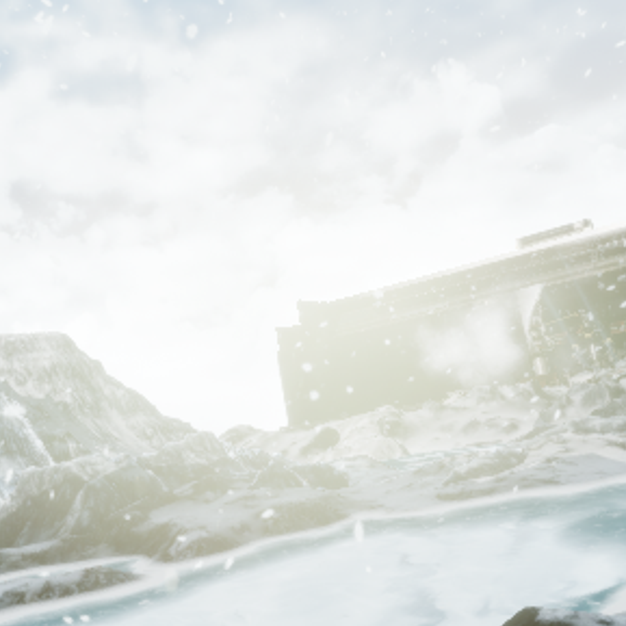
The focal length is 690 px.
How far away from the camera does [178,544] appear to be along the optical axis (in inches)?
246

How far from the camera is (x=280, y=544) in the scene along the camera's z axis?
6.47m

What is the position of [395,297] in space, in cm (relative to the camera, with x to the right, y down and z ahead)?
(288, -53, 2540)

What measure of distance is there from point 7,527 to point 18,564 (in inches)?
41.4

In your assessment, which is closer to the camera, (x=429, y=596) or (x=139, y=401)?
(x=429, y=596)

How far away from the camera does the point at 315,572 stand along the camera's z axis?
236 inches

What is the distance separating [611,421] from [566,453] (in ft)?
5.28

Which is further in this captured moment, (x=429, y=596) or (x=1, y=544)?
(x=1, y=544)

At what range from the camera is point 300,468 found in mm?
10412

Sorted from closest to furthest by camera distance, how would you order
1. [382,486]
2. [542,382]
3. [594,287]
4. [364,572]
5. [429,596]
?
[429,596] < [364,572] < [382,486] < [542,382] < [594,287]

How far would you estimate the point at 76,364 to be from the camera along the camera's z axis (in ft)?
74.8

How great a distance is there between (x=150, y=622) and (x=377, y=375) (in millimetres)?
18220

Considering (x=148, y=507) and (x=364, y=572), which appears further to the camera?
(x=148, y=507)

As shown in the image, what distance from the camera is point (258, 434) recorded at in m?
20.3

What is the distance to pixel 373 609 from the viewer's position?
15.8 feet

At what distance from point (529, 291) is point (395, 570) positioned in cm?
1566

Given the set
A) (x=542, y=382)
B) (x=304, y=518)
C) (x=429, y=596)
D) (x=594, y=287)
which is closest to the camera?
(x=429, y=596)

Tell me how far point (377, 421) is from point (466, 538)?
11.0 m

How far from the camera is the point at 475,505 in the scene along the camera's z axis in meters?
6.90

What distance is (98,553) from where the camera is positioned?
7023 millimetres

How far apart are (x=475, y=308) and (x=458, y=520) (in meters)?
15.7

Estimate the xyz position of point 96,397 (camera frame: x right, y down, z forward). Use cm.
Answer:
(-713, 278, 2216)

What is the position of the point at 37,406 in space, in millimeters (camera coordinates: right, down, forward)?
(-8380, 2841, 20423)
